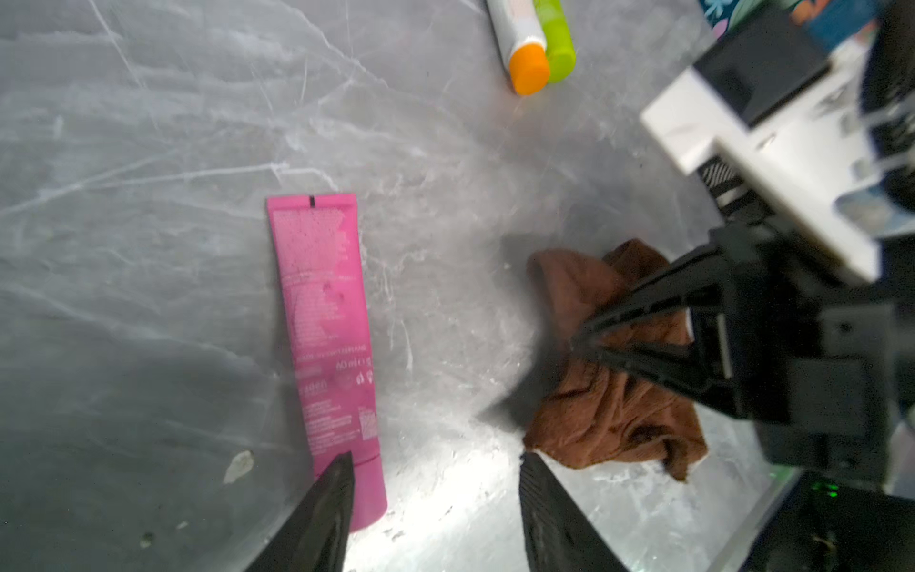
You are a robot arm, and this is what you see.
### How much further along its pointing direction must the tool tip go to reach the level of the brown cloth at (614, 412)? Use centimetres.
about 6.8 centimetres

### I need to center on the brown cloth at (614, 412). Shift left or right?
right

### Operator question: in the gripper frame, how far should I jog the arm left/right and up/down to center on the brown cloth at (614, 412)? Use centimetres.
9.5 centimetres right; 5.2 centimetres down

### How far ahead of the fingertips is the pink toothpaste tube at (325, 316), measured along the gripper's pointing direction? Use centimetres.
about 7.0 centimetres

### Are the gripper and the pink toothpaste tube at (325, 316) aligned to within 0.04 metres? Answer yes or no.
no

